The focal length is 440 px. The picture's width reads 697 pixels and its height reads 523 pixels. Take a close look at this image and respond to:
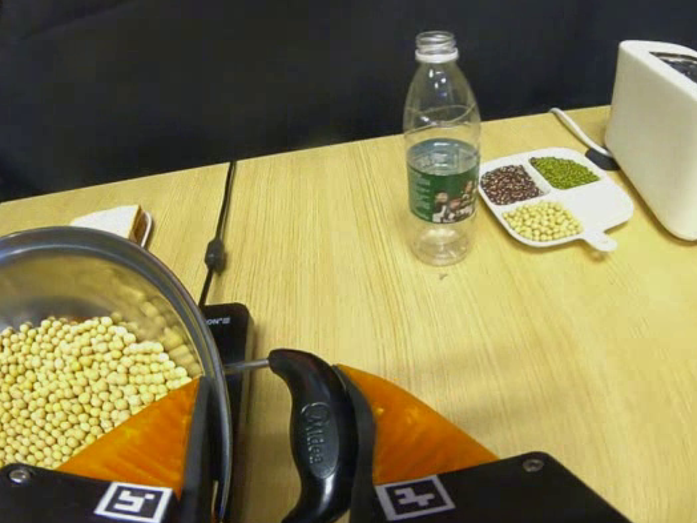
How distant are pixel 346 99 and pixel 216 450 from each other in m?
0.602

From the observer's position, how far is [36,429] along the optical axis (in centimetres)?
16.6

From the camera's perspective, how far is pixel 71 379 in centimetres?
19.1

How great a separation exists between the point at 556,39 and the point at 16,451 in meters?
0.848

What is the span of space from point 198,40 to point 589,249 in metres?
0.574

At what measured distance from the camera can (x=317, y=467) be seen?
0.104m

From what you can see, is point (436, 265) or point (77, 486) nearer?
point (77, 486)

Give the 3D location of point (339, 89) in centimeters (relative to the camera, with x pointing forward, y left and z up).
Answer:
(59.4, 0.6, 28.8)

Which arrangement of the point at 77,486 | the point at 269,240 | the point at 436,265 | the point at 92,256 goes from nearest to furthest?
the point at 77,486
the point at 92,256
the point at 436,265
the point at 269,240

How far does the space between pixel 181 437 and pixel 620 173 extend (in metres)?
0.541

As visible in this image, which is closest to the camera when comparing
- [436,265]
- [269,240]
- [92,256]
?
[92,256]

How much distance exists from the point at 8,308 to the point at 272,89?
1.667ft

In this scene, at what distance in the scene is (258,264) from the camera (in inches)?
16.73

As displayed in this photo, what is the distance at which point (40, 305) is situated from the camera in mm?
210

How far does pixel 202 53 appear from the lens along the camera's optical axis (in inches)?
20.17

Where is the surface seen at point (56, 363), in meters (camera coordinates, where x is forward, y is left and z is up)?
(0.196, 0.159, -0.075)

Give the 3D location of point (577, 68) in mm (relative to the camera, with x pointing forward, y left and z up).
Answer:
(606, -428, 351)

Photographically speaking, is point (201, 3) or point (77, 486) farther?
point (201, 3)

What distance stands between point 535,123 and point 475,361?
1.416 feet

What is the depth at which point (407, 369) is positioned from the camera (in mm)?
322

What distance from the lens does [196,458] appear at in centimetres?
9.4

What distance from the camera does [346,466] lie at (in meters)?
0.102

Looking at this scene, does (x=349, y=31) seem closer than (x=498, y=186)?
No
